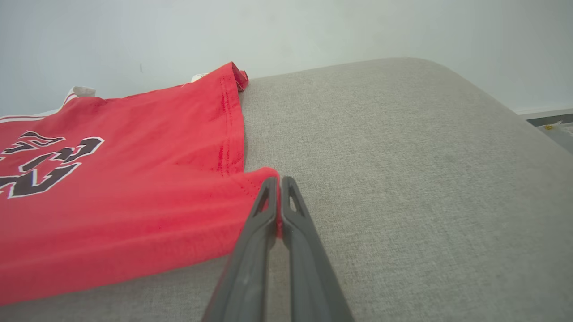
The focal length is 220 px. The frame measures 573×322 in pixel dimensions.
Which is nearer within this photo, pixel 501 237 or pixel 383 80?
pixel 501 237

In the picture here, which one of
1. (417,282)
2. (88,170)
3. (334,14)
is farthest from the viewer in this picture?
(334,14)

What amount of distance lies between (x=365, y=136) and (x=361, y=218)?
3.39 inches

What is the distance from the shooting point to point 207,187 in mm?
148

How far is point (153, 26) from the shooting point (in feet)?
1.343

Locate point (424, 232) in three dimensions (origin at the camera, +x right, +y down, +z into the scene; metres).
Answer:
(0.091, 0.047, 0.139)

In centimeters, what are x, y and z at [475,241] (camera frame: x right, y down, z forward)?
(12.1, 5.1, 13.3)

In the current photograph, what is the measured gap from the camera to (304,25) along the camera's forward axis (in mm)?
433

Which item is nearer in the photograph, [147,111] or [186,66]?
[147,111]

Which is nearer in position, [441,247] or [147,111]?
[441,247]

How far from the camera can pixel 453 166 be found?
0.174 metres

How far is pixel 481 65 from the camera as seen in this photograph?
20.90 inches

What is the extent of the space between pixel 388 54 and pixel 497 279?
19.71 inches

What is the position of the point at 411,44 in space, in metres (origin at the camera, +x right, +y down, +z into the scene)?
(0.286, -0.263, 0.478)

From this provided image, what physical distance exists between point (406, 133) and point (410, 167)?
0.145 feet

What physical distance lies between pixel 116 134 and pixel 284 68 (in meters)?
0.375

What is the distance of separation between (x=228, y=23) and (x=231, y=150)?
35.6 centimetres

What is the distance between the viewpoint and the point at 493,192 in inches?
6.12

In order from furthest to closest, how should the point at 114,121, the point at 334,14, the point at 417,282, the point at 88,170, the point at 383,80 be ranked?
1. the point at 334,14
2. the point at 383,80
3. the point at 114,121
4. the point at 88,170
5. the point at 417,282

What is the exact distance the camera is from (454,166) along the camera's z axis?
174 millimetres

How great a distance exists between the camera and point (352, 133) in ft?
0.680

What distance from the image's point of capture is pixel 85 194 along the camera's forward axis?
154 mm

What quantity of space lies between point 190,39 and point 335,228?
0.466m
